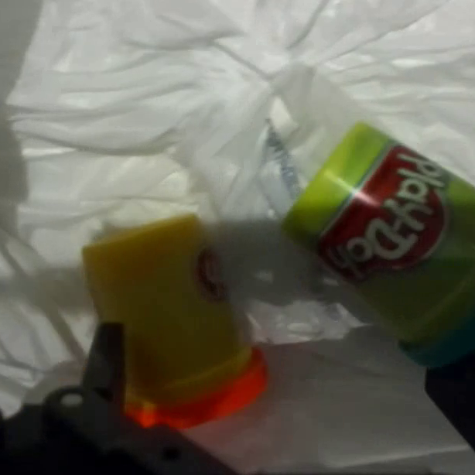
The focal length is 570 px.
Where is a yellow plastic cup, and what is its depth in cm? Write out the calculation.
Location: (195, 368)
Endpoints: (146, 225), (205, 420)
Size in the image = √((205 - 146)² + (420 - 225)²) = 204 px
Real size ≈ 5.8 cm
Depth = focal length × real size / size in the image = 570 × 5.8 / 204 = 16.2 cm
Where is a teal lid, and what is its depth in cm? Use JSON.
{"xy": [435, 355], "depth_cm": 13.9}
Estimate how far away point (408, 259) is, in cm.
13.8
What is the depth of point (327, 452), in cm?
16.5
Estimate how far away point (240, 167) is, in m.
0.173
